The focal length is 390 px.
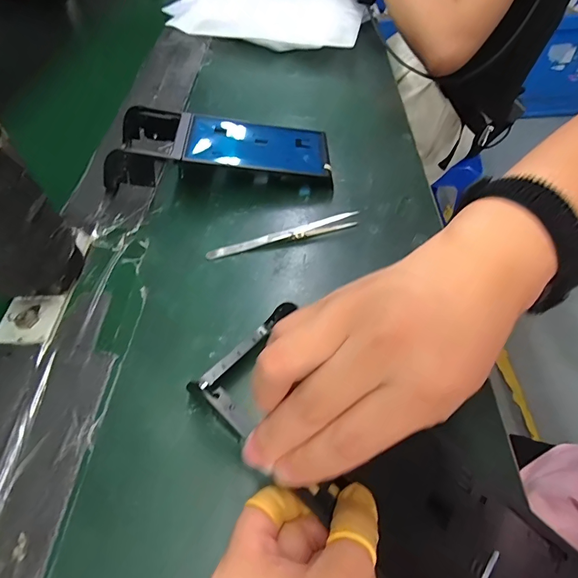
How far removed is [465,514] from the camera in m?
0.203

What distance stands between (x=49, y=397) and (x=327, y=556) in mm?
198

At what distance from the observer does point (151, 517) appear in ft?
0.700

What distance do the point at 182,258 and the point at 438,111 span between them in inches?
25.17

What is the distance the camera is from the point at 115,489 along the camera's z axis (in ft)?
0.723

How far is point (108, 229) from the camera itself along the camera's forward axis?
13.47 inches

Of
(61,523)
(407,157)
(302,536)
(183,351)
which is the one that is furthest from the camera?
(407,157)

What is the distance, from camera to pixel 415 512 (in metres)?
0.204

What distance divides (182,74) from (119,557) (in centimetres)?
52.6

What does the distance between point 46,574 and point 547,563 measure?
245 millimetres

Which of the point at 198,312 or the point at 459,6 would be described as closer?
the point at 198,312

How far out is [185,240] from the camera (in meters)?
0.335

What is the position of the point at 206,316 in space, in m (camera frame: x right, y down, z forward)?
(-0.061, 0.020, 0.288)

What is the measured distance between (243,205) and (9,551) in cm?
28.4

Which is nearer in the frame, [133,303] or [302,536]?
[302,536]

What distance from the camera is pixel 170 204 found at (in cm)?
36.2

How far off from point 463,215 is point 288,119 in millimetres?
331

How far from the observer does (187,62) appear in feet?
1.772

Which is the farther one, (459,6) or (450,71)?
(450,71)

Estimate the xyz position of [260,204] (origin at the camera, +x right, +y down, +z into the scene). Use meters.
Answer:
(-0.027, -0.078, 0.362)

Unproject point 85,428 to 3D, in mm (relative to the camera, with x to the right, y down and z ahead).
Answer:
(-124, 85, 239)

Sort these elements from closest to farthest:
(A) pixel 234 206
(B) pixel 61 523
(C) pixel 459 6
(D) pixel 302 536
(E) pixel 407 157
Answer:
1. (D) pixel 302 536
2. (B) pixel 61 523
3. (A) pixel 234 206
4. (E) pixel 407 157
5. (C) pixel 459 6

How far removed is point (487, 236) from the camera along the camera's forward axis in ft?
0.585
